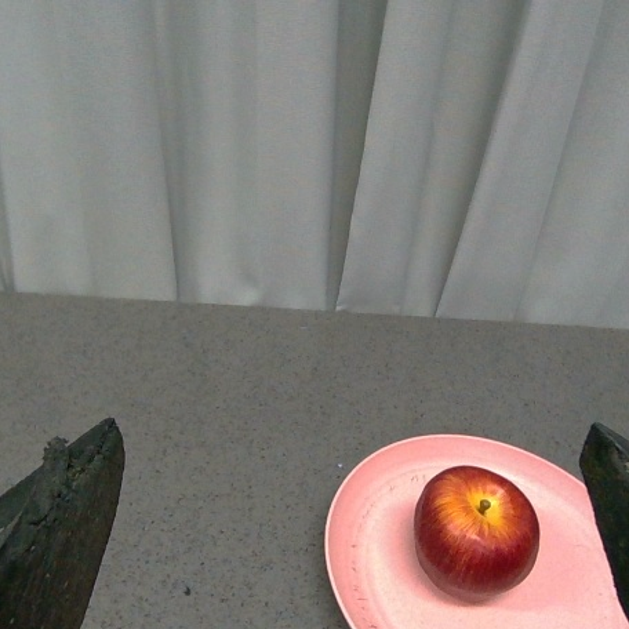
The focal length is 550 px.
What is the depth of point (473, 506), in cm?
34.8
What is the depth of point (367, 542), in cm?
40.1
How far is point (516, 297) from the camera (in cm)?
67.6
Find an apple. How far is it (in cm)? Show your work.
Position in the image: (476, 531)
Endpoints: (477, 468), (477, 602)
Span in the image = 602 - 468 = 134 px
True span ~ 8.3 cm
Depth = focal length * true span / span in the image = 550 * 8.3 / 134 = 34.1 cm
